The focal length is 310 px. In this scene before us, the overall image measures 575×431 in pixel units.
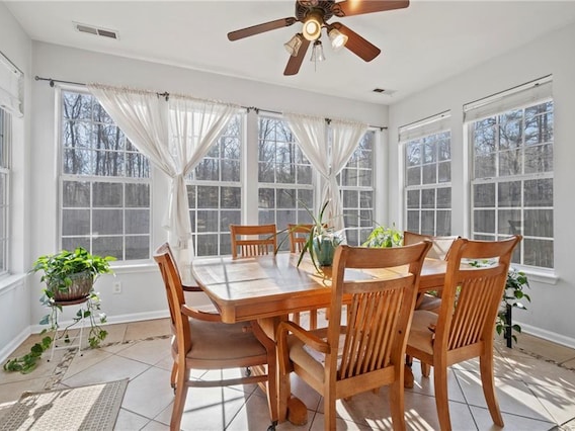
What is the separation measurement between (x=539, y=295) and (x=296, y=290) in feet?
9.06

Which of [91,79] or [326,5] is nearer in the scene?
[326,5]

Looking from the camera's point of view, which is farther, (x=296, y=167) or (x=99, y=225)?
(x=296, y=167)

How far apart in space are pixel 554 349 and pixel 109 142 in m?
4.56

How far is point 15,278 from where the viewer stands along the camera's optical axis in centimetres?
254

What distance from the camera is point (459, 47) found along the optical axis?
3.10 m

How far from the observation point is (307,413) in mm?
1765

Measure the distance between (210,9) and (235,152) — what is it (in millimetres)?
1608

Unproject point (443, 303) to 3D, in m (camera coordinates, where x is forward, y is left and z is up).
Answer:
(1.58, -0.77, -0.43)

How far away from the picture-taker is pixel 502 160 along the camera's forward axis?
11.2ft

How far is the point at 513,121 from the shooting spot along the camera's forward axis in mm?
3314

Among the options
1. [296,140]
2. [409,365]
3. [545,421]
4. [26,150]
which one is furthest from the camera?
[296,140]

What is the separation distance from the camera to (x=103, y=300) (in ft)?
10.2

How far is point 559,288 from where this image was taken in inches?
113

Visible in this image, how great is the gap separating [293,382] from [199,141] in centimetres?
255

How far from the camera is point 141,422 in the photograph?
1.68 m

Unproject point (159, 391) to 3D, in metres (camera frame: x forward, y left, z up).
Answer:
(1.98, 0.83, -1.13)

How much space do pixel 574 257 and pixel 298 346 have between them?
2683 mm

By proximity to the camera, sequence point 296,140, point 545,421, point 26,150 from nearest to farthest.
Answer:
point 545,421 < point 26,150 < point 296,140

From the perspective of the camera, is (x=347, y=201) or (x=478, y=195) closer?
(x=478, y=195)

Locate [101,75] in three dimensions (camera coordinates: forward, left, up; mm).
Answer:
(3081, 1883, 1418)

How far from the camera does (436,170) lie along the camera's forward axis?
4.14 meters

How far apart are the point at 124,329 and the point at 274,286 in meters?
2.19
